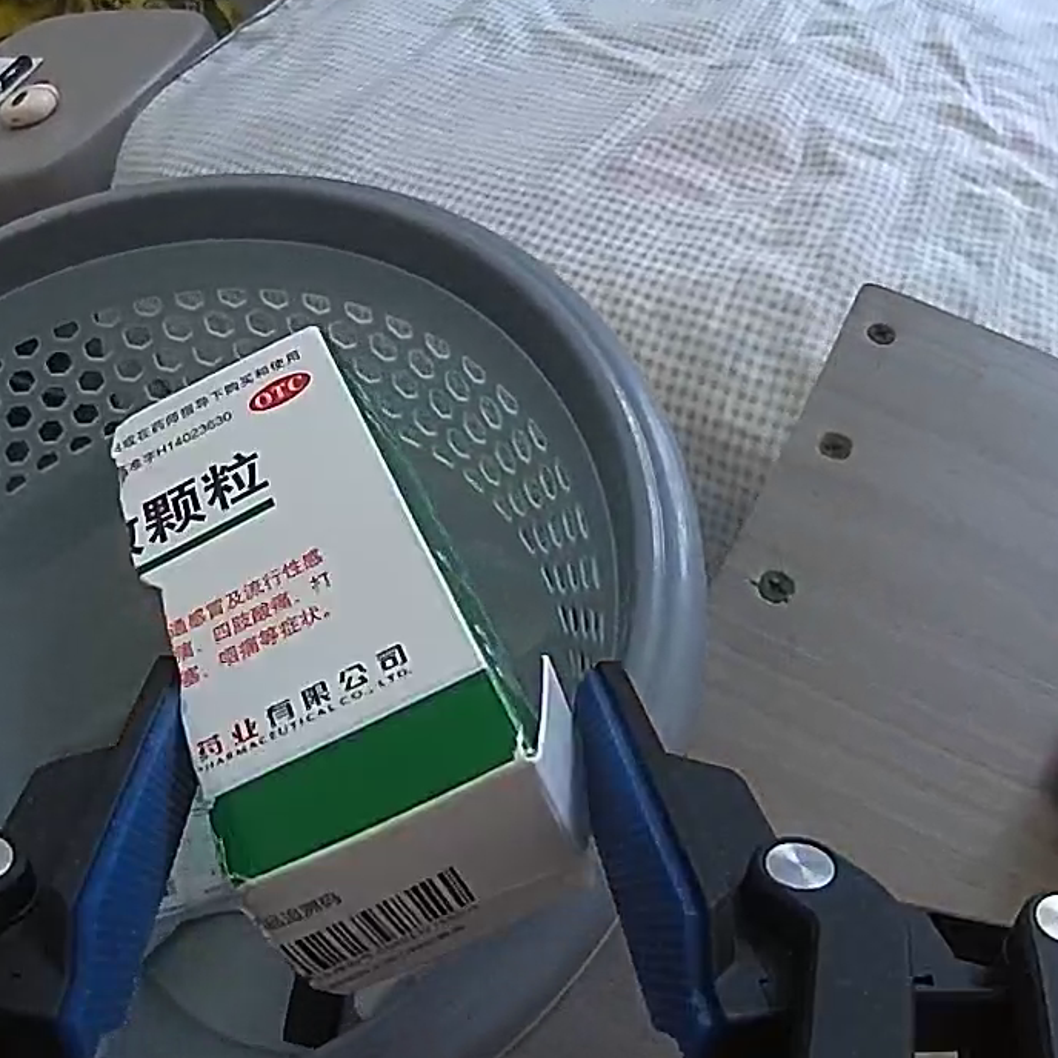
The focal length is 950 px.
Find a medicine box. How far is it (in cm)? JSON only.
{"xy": [336, 608], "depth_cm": 10.9}
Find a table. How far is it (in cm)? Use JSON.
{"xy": [1004, 585], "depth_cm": 17.5}
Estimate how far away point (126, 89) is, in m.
0.725
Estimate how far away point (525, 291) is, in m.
0.222
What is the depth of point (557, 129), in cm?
47.4
